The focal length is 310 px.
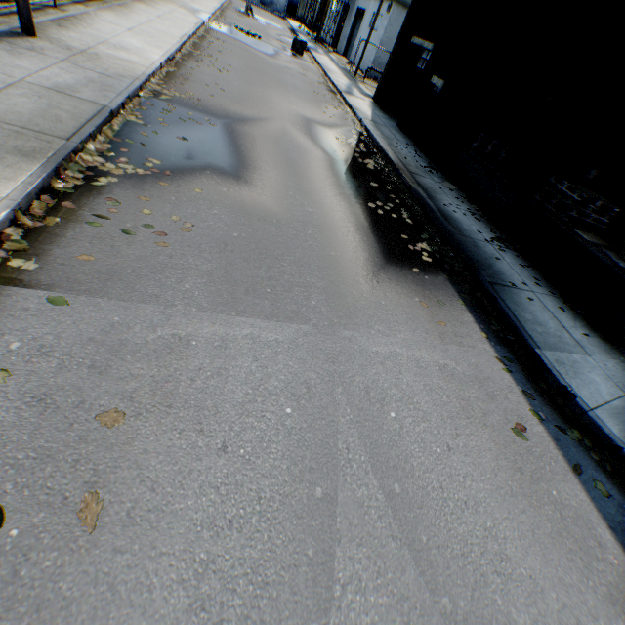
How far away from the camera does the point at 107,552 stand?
2.07 metres

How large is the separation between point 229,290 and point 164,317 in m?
0.90

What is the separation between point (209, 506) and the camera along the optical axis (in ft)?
7.97

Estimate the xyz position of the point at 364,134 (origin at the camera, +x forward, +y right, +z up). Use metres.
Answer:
(12.87, 2.15, 7.34)

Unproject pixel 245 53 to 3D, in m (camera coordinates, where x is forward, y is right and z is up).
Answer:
(16.44, -3.52, 13.64)

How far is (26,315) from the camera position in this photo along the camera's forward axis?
2.97m

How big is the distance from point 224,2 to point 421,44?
26.9 meters

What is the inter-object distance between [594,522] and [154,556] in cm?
456

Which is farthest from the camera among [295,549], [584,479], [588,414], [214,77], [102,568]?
[214,77]

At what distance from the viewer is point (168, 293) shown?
147 inches

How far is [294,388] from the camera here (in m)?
3.42

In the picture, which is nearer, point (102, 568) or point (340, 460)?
point (102, 568)

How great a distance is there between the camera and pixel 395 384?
156 inches

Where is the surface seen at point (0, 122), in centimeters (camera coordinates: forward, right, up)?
(459, -458, 279)

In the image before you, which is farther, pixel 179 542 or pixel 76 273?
pixel 76 273

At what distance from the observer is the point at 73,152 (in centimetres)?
476

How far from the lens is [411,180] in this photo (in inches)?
390

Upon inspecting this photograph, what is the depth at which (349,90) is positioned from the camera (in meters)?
18.5

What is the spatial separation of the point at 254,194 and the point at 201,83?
22.4 feet

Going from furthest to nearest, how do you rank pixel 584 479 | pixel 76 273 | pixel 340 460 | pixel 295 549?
pixel 584 479, pixel 76 273, pixel 340 460, pixel 295 549

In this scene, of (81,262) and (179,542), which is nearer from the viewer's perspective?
(179,542)

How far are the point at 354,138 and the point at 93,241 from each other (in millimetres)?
10765

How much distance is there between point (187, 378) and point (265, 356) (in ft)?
2.84
